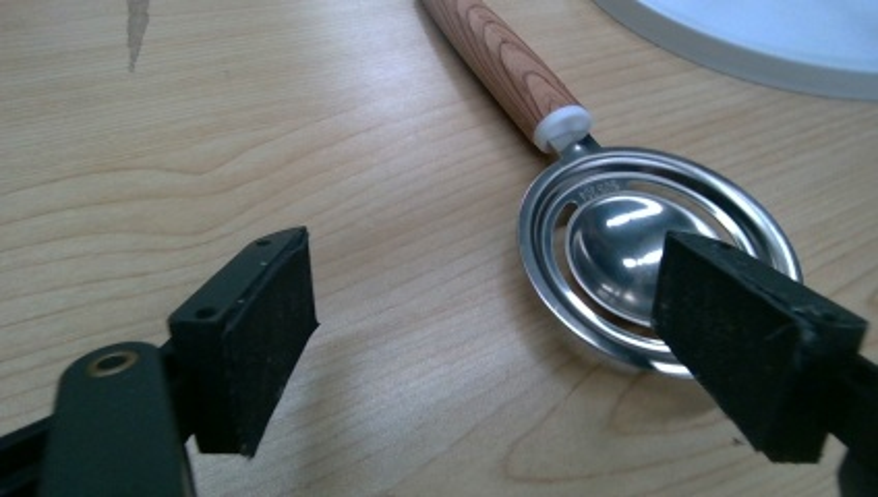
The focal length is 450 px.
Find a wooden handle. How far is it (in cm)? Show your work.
Location: (524, 88)
Edge pixels: (481, 78), (522, 41)
Size in pixels = √((522 − 481)² + (78 − 41)²) = 55 px
True size ≈ 1.9 cm
Distance from the camera = focal length × true size / size in pixels = 450 × 1.9 / 55 = 15.5 cm
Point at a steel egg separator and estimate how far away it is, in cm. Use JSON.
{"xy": [634, 191], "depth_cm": 13.4}
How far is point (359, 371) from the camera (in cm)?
11.2
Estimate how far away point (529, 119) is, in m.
0.143
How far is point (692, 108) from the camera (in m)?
0.172
